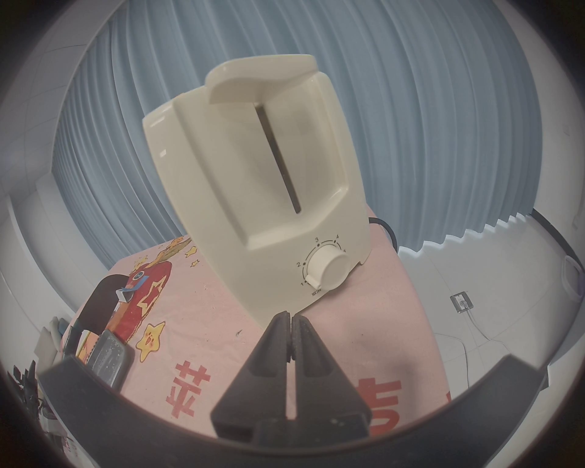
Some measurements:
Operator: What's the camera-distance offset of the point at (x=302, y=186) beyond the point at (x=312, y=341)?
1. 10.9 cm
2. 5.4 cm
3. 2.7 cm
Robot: 3.
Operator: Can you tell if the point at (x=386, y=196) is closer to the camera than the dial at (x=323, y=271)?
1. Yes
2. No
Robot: 2.
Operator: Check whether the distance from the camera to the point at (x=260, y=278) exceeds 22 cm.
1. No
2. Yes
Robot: 1.
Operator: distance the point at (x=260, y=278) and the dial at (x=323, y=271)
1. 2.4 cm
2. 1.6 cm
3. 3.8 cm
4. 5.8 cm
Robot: 3.
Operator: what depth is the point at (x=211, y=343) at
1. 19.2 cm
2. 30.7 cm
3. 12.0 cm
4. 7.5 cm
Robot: 3.
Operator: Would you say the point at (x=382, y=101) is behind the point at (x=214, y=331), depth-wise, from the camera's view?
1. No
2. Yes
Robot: 2.
